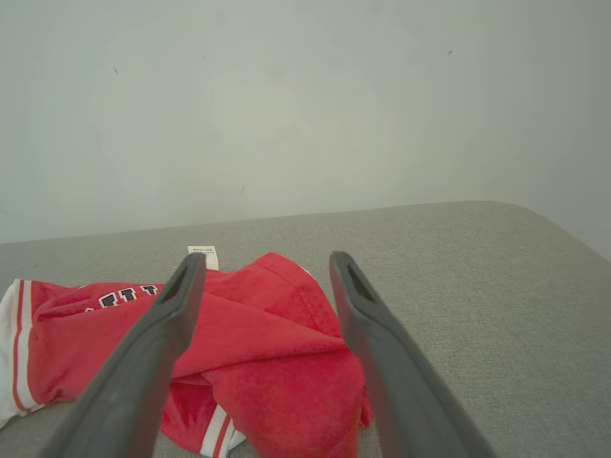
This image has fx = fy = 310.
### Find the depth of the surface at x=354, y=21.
0.484 m

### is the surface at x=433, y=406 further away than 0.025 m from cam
yes

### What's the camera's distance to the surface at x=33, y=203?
0.630 m

